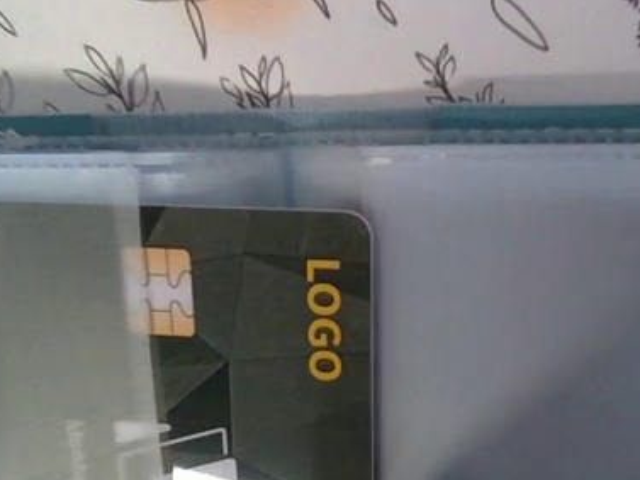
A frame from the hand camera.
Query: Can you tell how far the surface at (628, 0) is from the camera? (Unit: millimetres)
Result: 83 millimetres
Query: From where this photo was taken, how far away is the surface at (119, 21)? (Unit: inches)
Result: 4.0 inches
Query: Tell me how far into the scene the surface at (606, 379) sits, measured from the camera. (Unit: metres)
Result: 0.082 metres
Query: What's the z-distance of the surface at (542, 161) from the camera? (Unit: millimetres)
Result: 83 millimetres
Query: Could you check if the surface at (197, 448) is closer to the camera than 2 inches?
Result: no
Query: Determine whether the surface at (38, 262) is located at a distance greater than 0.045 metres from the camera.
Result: yes
